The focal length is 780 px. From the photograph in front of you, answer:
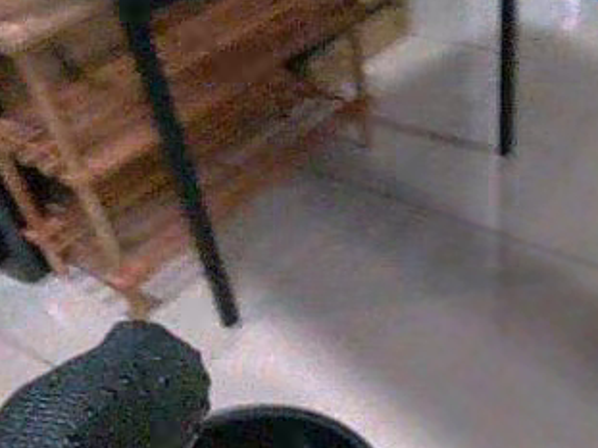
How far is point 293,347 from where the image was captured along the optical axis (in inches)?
41.25

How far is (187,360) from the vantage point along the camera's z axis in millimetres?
98

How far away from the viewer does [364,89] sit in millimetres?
1347

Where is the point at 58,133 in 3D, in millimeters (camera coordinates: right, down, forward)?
(-277, -103, 960)

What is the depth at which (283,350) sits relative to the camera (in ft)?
3.428

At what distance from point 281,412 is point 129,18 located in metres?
0.454

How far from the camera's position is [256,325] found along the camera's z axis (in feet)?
3.587

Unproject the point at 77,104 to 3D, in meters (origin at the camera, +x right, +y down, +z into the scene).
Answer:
(-0.292, -0.157, 1.099)

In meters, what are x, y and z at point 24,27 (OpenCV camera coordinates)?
(-0.293, -0.210, 0.902)

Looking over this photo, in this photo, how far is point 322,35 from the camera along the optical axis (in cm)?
124.5

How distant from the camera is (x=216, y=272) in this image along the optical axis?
1.048 m

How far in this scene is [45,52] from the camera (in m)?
1.112

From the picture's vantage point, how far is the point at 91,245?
1215 millimetres
